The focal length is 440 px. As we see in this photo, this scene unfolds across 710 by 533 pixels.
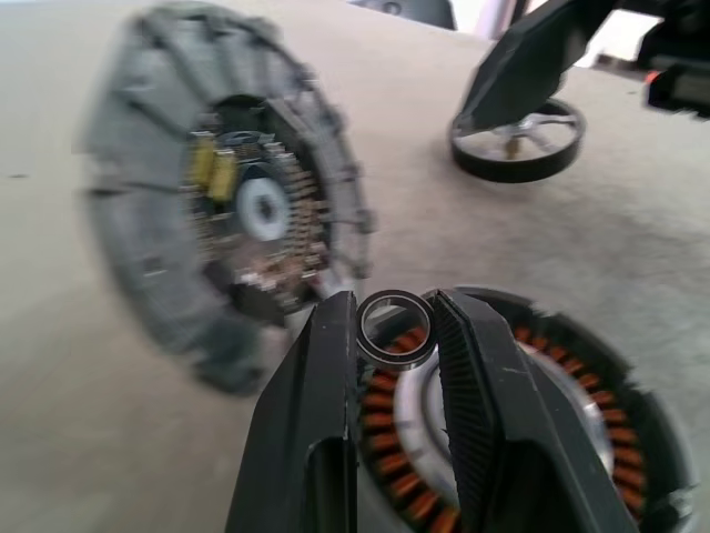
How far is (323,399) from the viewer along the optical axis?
64 millimetres

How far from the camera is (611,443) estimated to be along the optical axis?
4.81 inches

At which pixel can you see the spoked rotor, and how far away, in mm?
[517,139], 266 mm

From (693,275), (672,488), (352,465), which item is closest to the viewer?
(352,465)

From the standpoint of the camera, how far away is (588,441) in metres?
0.060

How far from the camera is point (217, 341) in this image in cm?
8.4

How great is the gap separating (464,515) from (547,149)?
24.6 centimetres

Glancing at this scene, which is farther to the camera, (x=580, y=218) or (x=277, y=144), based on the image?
(x=580, y=218)

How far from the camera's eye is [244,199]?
10.5cm

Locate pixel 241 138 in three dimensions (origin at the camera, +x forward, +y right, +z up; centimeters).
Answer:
(10.4, -2.7, 3.2)

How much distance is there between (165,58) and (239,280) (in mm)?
47

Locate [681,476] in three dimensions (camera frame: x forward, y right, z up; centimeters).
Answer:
(10.9, 8.4, -5.3)

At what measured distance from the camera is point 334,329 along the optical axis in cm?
8.3

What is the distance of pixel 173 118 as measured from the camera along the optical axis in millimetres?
82

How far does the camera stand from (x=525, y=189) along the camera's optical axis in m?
0.262

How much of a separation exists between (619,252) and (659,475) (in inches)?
5.31

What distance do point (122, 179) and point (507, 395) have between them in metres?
0.070

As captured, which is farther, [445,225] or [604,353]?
[445,225]
